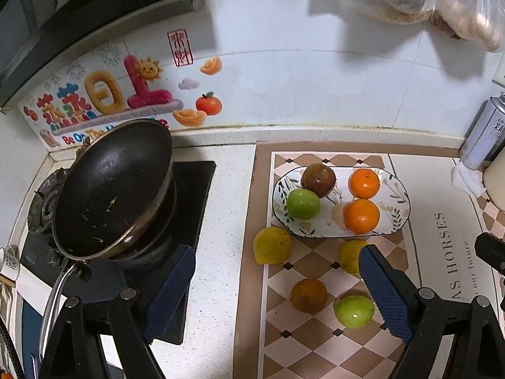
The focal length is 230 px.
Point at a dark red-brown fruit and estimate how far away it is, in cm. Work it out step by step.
Location: (318, 180)
Edges: (304, 170), (333, 187)
Size in the image = √((333 - 304)² + (187 - 170)²) = 34 px
Real size ≈ 6.2 cm
Distance = focal length · real size / size in the image = 230 · 6.2 / 34 = 41.9 cm
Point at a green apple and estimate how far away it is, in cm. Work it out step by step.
Location: (303, 203)
Edges: (286, 204), (320, 204)
Size in the image = 320 - 286 = 34 px
Real size ≈ 5.9 cm
Distance = focal length · real size / size in the image = 230 · 5.9 / 34 = 39.9 cm
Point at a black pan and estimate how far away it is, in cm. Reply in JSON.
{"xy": [113, 186], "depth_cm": 40.9}
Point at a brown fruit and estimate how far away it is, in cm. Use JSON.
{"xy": [309, 295], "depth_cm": 29.5}
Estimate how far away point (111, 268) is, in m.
0.360
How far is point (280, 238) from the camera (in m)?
0.344
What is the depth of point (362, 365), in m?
0.253
